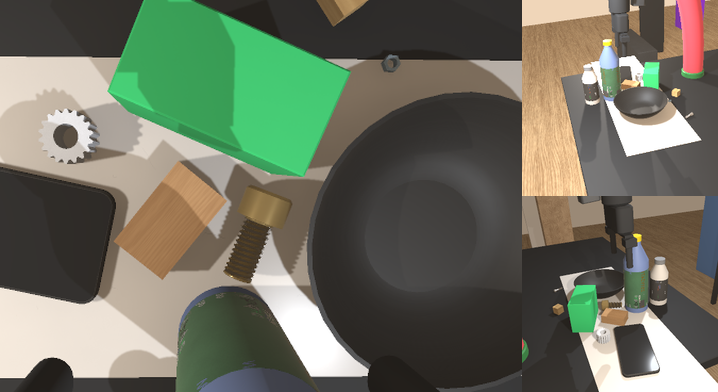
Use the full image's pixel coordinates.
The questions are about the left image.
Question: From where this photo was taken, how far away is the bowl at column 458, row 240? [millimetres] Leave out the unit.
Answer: 330

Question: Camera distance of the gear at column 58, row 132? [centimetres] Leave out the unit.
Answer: 27.1

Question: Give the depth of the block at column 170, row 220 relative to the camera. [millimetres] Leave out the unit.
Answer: 278

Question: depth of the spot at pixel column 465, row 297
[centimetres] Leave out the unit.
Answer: 33.0

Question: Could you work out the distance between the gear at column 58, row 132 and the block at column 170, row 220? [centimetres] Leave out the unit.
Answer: 8.9

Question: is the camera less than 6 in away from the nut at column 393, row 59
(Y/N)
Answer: N

